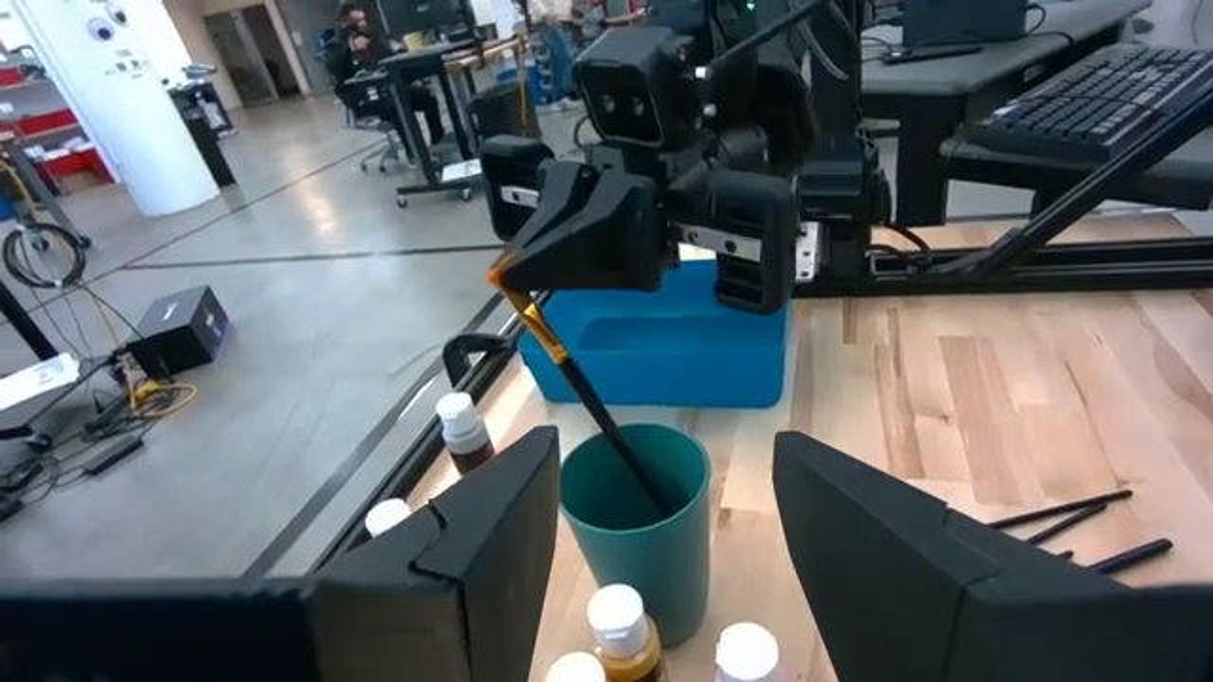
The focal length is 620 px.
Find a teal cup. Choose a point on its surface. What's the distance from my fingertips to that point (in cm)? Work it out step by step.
Where the fingertips would meet: at (668, 454), depth ≈ 11.0 cm
Teal cup: at (651, 556), depth ≈ 32.0 cm
Forward = object depth - fingertip depth = 32.0 - 11.0 = 21.0 cm
Right of the fingertips ≈ 1.0 cm
Down from the fingertips ≈ 9.0 cm
Straight-line distance = sqrt(forward^2 + right^2 + down^2) = sqrt(21.0^2 + 1.0^2 + 9.0^2) = 22.9 cm
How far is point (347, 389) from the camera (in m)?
2.44
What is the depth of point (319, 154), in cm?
584.0
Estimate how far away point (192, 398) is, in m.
2.62
